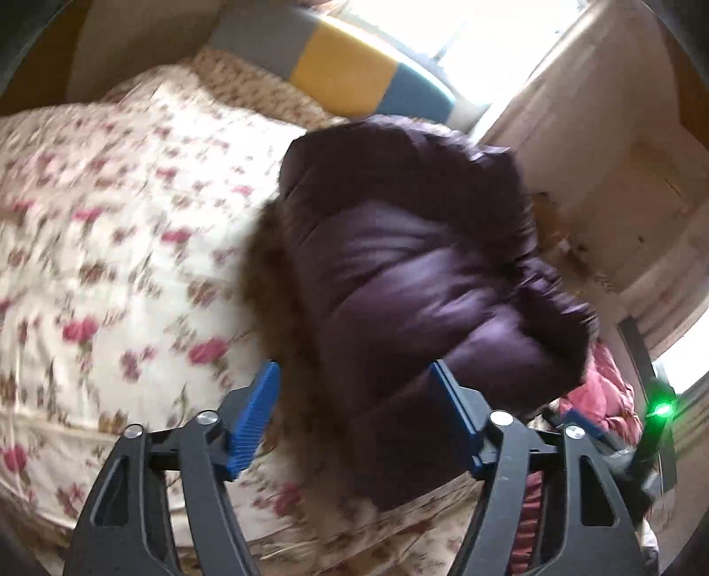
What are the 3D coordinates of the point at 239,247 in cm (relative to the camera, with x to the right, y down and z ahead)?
(-11.0, -4.6, 24.0)

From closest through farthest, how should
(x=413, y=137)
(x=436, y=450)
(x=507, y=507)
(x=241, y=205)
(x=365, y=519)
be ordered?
(x=507, y=507) → (x=436, y=450) → (x=365, y=519) → (x=413, y=137) → (x=241, y=205)

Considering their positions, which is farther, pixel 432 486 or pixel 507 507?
pixel 432 486

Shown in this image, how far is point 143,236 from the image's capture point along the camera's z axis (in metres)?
0.183

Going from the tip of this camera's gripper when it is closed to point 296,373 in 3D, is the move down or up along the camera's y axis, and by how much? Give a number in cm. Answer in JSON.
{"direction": "down", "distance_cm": 2.4}

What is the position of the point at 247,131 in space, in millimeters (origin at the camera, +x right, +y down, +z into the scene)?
(-188, -289, 389)

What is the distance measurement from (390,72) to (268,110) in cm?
52.2

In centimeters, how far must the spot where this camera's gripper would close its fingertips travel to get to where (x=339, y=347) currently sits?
3.9

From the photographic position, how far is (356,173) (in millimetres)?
216

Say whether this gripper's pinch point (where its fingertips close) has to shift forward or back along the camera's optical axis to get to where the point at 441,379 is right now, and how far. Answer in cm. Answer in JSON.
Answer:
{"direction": "back", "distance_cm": 3.3}

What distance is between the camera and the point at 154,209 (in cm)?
20.4

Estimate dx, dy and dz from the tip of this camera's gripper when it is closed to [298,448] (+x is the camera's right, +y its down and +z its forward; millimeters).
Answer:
(-38, 67, 28)

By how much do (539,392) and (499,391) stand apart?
29 mm

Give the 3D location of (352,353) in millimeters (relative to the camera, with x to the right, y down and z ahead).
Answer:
(-2, 35, 161)

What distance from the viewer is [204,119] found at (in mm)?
345

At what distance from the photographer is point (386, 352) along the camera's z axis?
0.152 metres

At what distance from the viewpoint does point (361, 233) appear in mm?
197

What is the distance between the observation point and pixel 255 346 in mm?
190

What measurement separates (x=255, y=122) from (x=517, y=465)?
29.26 inches

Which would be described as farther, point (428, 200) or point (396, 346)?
point (428, 200)

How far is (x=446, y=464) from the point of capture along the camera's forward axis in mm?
124

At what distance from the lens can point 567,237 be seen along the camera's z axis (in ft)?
5.030

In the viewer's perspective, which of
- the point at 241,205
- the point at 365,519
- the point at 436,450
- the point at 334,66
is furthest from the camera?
the point at 334,66

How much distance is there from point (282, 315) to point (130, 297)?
0.419 ft

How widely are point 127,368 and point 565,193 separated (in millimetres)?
2741

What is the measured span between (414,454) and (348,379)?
0.061m

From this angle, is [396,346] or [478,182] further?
[478,182]
